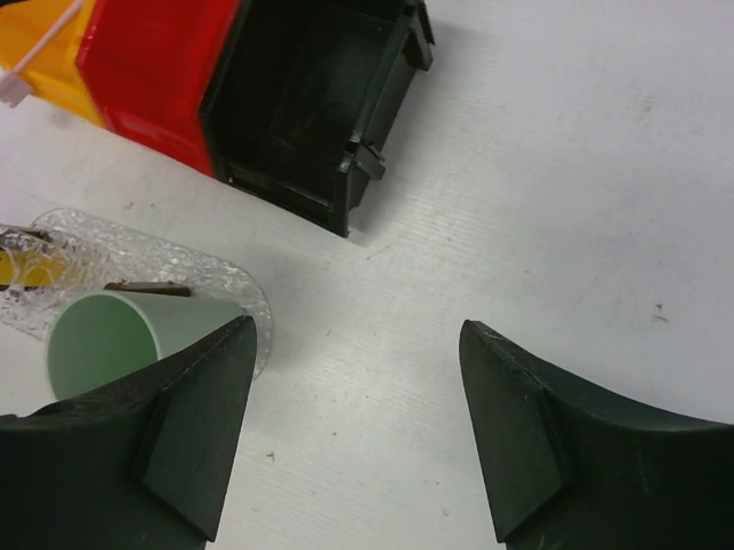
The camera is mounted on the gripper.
**The black bin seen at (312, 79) is on the left or the right of the end effector? Reply in plain English.**
It's left for the black bin.

**The pale pink toothbrush sits on which side of the fingers, left or right? Reply in plain English.**
Left.

**Left or right of the gripper: the pale green cup? Reply in plain English.**
From what I can see, left.

**Is the black bin still farther away than 14 cm along the line the tool tip is pointing? Reply YES or NO.**
YES

**How far forward until the jaws are level with the pale green cup? Roughly is fine. Reply in plain English.**
8 cm from the fingertips.

